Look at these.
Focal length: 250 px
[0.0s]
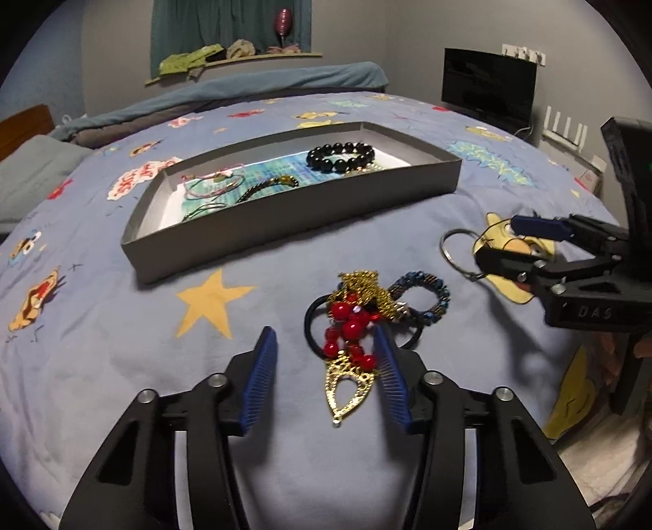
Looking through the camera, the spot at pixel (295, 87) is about 96.5 cm away.
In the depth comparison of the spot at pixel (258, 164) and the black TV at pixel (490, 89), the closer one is the spot at pixel (258, 164).
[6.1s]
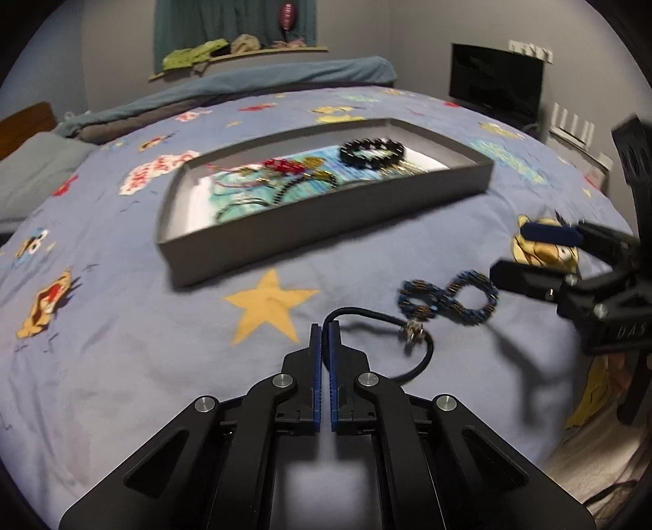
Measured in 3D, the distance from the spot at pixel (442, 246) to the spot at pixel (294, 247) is 10.2 cm.
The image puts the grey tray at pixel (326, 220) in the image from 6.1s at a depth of 15.7 cm.
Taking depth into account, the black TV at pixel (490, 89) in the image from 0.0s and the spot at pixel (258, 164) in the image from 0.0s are 157.8 cm apart.
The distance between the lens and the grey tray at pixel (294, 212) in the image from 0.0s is 16.3 cm.
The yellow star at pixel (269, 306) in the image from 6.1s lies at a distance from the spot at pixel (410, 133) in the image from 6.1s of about 29.5 cm.
